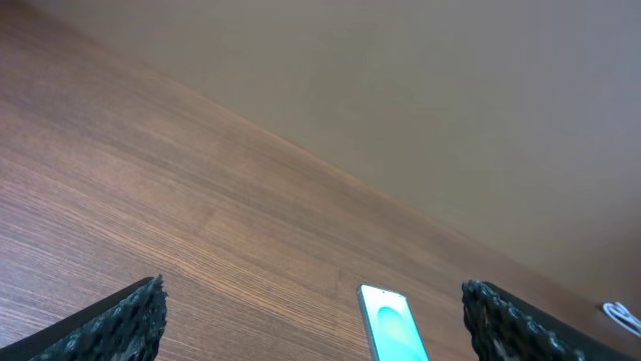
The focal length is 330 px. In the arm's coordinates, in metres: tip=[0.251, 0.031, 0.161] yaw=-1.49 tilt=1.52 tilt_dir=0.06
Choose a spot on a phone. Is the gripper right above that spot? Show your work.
Phone: at (397, 345)
Spot straight below the gripper: below the picture
Gap right in the picture ~ 0.182 m
Gap up in the picture ~ 0.144 m
Picture right, in the arm's axes = (cos(yaw), sin(yaw)) = (cos(-1.49), sin(-1.49)) = (0.081, -0.997)
Picture up, in the arm's axes = (-sin(yaw), cos(yaw)) = (0.997, 0.081)
Move = gap right * picture right + gap up * picture up = 0.182 * (0.081, -0.997) + 0.144 * (0.997, 0.081) = (0.158, -0.170) m
Target = tip + move = (0.251, 0.031) + (0.158, -0.170) = (0.409, -0.139) m
Length of the move = sqrt(0.158**2 + (-0.170)**2) = 0.232 m
Lined up (within 0.02 m)? 0.232 >= 0.02, so no
